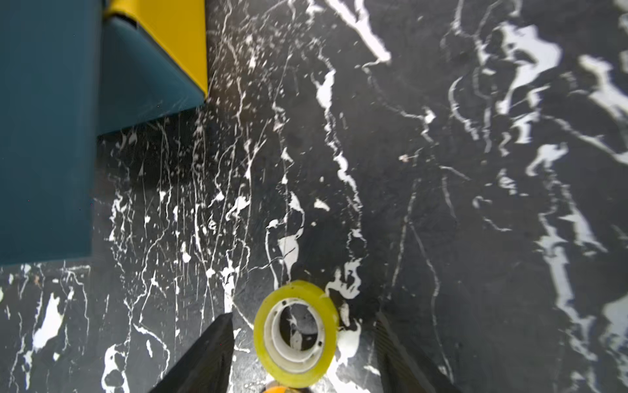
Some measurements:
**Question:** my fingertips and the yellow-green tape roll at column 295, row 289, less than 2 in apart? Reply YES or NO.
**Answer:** YES

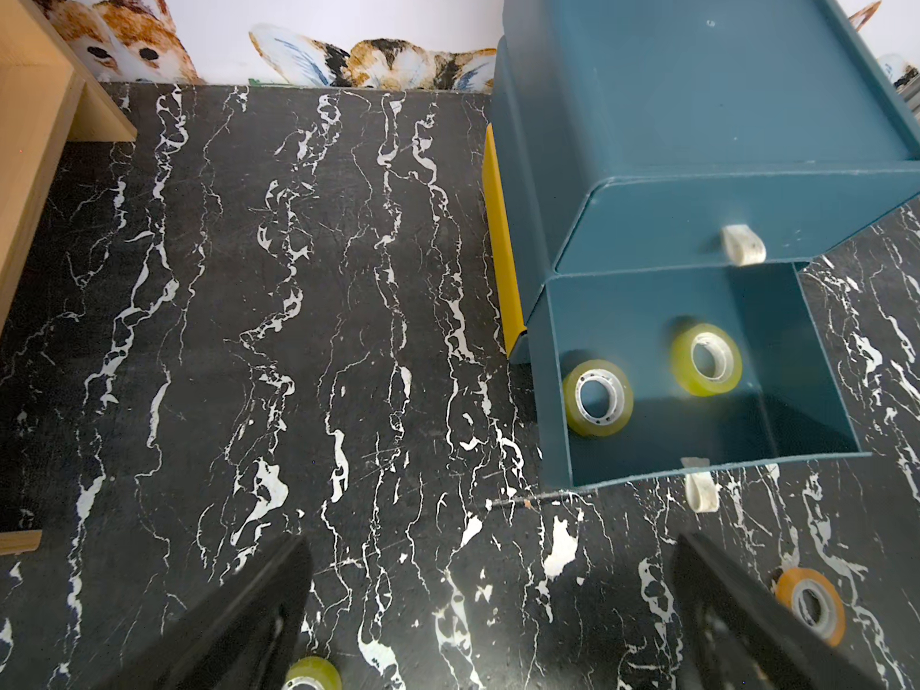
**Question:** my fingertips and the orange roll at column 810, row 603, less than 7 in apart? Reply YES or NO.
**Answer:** NO

